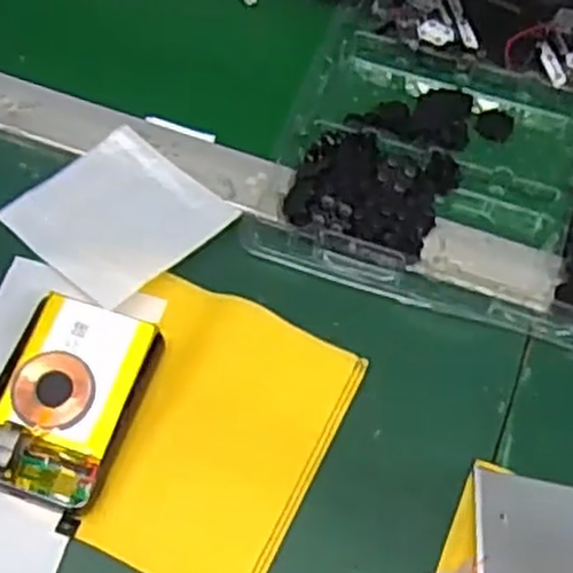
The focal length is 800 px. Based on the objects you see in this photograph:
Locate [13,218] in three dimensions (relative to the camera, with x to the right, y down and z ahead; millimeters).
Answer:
(-158, -38, 463)

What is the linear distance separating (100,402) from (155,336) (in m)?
0.04

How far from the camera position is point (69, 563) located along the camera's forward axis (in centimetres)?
36.2

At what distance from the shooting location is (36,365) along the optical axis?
1.318 feet

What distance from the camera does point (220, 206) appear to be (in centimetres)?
47.0

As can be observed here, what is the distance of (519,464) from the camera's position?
0.40 metres

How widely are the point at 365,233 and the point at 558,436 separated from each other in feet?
0.49

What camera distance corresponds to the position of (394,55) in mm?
544

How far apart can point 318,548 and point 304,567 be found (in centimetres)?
1.2

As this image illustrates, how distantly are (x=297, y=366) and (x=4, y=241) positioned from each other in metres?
0.18

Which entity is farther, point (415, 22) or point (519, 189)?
point (415, 22)

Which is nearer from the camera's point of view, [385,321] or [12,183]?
[385,321]

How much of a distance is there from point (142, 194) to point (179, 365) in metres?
0.11

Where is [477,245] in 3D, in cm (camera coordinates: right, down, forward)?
(10.9, -2.1, 47.6)

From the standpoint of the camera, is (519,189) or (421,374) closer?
(421,374)

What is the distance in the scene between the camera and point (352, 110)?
530mm

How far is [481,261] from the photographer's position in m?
0.47

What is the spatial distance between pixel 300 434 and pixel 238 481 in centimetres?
4.1

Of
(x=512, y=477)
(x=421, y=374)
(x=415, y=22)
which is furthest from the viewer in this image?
(x=415, y=22)

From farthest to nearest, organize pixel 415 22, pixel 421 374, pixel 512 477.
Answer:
1. pixel 415 22
2. pixel 421 374
3. pixel 512 477

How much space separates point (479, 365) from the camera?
17.00 inches

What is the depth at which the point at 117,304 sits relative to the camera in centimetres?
42.2

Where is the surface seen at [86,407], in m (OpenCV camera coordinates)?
(-0.101, 0.061, 0.396)
